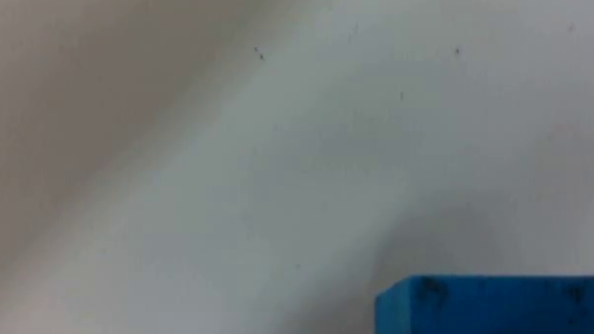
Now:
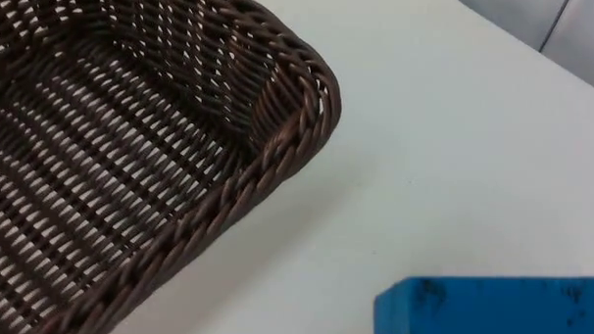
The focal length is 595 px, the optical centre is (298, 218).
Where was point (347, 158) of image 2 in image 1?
out of view
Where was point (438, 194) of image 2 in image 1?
out of view
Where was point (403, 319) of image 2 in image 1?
on the gripper
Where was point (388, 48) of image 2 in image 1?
out of view
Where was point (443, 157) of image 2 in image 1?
out of view
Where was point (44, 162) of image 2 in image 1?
out of view
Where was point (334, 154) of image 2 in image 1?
out of view
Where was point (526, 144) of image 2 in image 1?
out of view
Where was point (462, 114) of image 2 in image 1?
out of view
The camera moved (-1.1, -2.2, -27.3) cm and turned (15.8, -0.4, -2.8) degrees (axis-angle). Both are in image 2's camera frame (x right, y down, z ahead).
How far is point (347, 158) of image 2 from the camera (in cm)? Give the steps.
In image 1: out of view, so can't triangulate
Depth ≈ 50.3 cm
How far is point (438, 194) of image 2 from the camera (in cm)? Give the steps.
In image 1: out of view, so can't triangulate
Depth ≈ 49.1 cm
